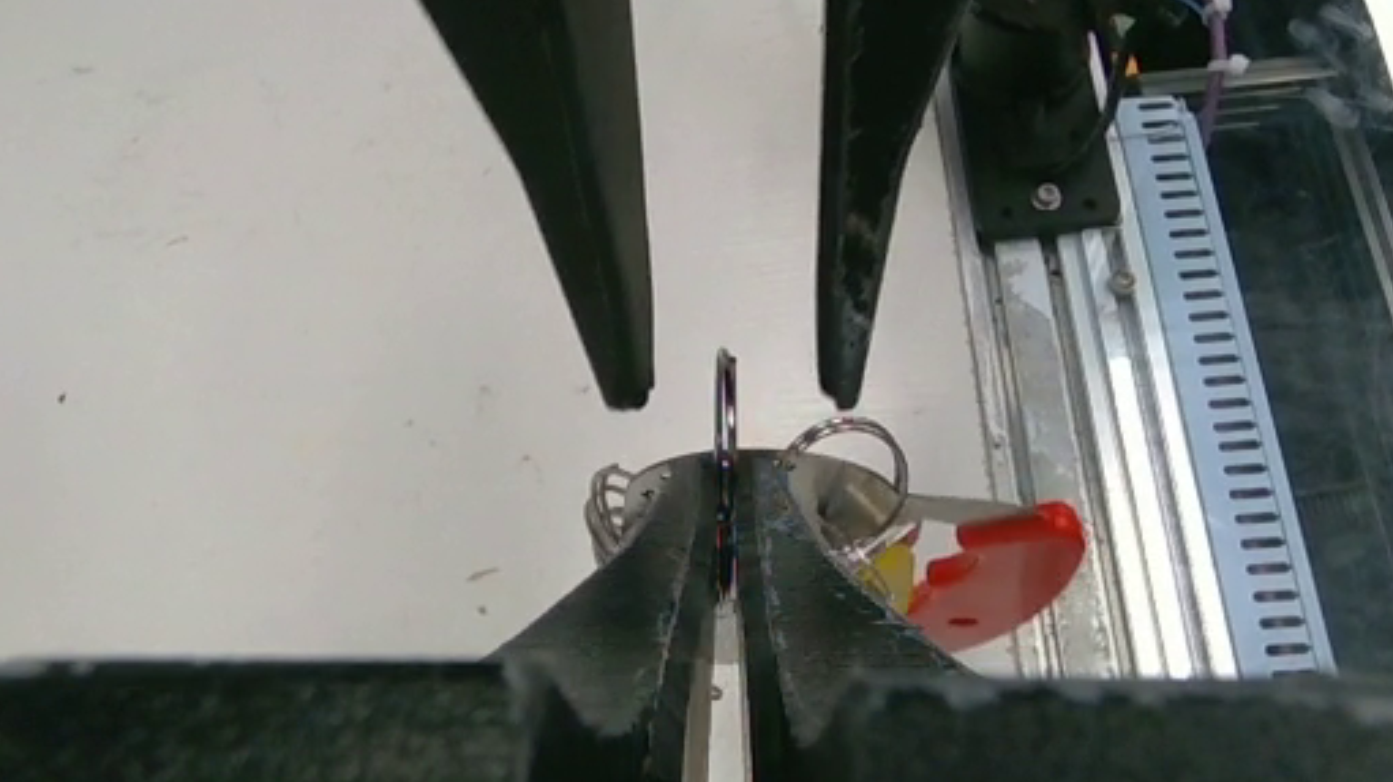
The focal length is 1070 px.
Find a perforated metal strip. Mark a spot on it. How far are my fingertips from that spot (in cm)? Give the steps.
Where the fingertips would meet: at (735, 481), depth ≈ 14.9 cm
Perforated metal strip: at (1274, 625), depth ≈ 44.1 cm
Ahead = object depth - fingertip depth = 44.1 - 14.9 = 29.2 cm
Right of the fingertips ≈ 22.4 cm
Down from the fingertips ≈ 9.6 cm
Total distance = sqrt(ahead^2 + right^2 + down^2) = sqrt(29.2^2 + 22.4^2 + 9.6^2) = 38.0 cm
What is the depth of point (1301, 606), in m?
0.443
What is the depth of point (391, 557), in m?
0.496
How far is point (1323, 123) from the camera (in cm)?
52.7
